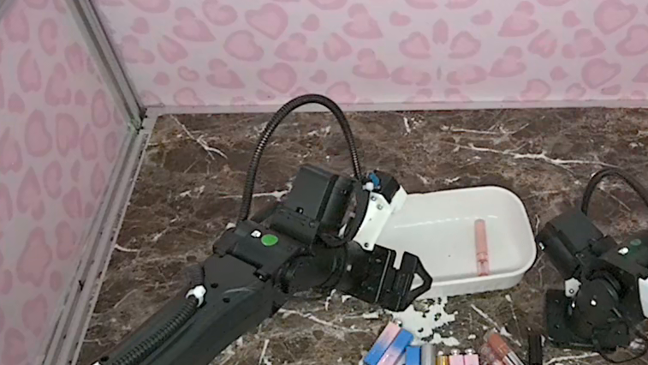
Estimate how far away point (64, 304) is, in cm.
103.6
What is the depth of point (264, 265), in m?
0.57
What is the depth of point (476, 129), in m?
1.20
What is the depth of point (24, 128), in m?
0.95
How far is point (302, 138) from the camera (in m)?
1.20
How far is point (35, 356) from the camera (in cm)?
97.3
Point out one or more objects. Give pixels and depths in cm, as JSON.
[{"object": "pink blue lipstick", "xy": [392, 340], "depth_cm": 92.0}, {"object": "gold glitter lipstick", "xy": [442, 358], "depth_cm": 90.9}]
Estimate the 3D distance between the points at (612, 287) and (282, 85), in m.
0.81
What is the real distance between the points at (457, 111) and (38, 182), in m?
0.72
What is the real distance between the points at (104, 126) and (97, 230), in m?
0.20
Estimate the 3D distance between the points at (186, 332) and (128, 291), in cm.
56.2
